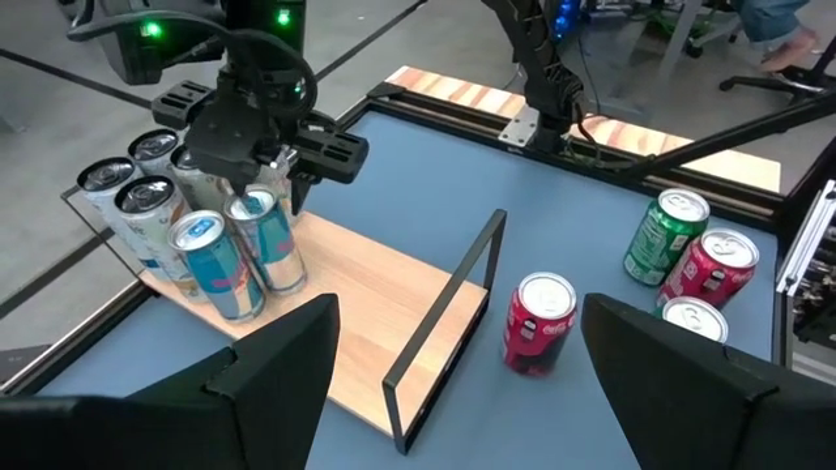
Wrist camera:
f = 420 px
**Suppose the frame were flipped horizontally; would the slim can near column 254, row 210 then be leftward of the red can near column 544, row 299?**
No.

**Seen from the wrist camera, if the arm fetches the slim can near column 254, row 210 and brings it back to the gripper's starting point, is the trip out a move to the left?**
Yes.

